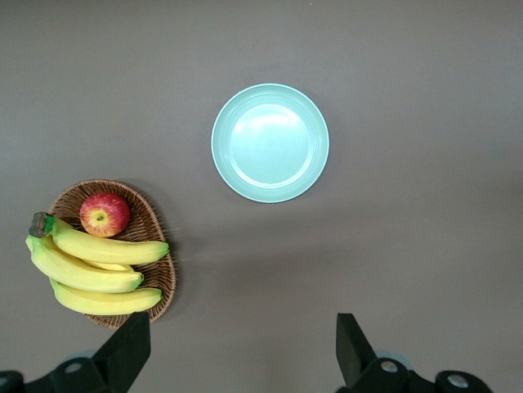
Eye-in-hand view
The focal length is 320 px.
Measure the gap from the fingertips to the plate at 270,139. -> 41.8 centimetres
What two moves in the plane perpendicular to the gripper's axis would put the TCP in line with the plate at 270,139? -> 2.0 centimetres to the right / 13.2 centimetres up
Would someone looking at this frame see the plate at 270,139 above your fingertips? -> yes
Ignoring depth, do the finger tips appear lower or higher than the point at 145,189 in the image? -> lower
